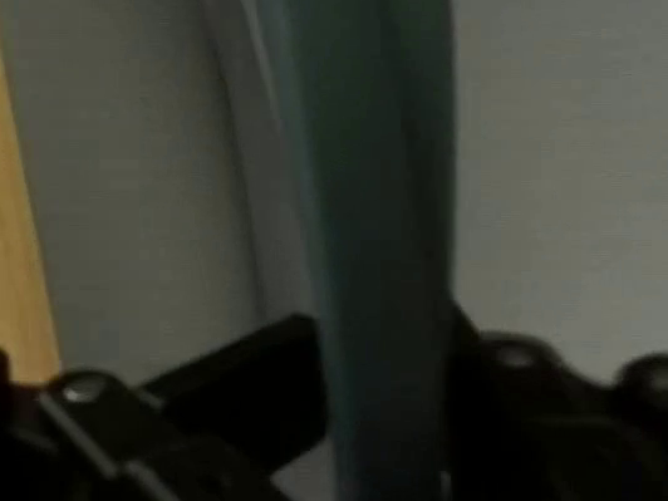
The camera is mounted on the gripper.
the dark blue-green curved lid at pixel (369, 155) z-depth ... 127mm
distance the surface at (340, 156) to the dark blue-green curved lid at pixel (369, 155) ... 4mm
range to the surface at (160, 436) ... 107mm
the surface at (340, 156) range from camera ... 126mm
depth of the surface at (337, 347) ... 132mm
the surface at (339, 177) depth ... 127mm
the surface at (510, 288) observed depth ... 402mm
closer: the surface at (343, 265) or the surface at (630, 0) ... the surface at (343, 265)
